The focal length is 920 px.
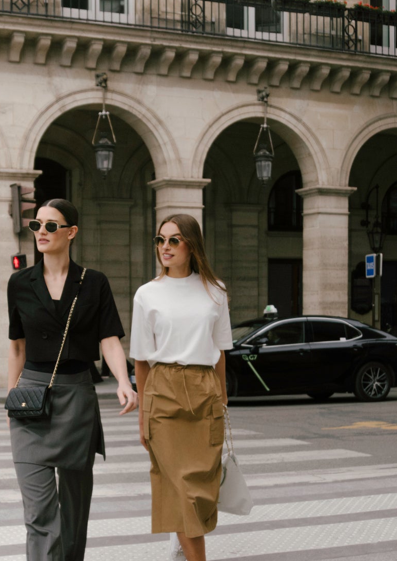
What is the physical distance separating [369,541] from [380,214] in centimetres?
2176

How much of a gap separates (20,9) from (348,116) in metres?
8.27

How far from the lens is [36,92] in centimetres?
1848

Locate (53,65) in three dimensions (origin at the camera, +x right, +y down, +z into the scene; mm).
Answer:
(-2979, -4414, 18644)

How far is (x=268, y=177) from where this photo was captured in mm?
19911

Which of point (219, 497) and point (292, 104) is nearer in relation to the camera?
point (219, 497)

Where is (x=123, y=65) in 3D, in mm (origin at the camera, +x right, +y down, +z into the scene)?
(-1587, -4572, 19329)

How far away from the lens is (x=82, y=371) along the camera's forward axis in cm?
454

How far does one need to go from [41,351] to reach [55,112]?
14.9 meters

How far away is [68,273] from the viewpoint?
4566 mm

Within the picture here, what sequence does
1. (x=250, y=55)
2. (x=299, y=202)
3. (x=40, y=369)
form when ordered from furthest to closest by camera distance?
1. (x=299, y=202)
2. (x=250, y=55)
3. (x=40, y=369)

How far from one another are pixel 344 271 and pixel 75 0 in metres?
8.71

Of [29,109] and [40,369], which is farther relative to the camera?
[29,109]

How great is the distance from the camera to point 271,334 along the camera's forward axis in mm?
16420

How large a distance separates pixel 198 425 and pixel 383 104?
1904 cm

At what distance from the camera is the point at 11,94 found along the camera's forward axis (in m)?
18.2

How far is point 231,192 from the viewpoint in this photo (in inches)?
970

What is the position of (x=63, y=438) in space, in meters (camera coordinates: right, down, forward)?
(-0.64, 0.76, 4.36)

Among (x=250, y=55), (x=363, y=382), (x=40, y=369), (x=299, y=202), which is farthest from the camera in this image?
(x=299, y=202)

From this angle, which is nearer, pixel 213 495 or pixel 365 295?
pixel 213 495

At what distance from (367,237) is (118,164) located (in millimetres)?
8245

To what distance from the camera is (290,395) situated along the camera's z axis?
700 inches

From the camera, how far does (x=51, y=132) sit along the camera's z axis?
2234cm
